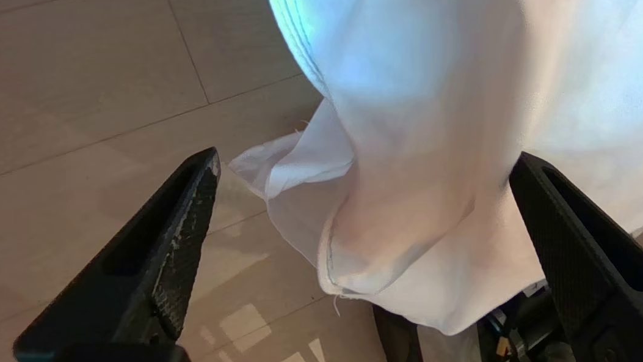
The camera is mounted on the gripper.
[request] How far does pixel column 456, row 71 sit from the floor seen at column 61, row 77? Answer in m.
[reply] 0.658
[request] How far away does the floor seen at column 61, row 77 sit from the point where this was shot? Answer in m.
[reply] 0.598
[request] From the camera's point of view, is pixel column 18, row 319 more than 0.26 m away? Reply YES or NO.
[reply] YES.
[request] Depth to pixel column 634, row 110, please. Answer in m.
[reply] 0.130
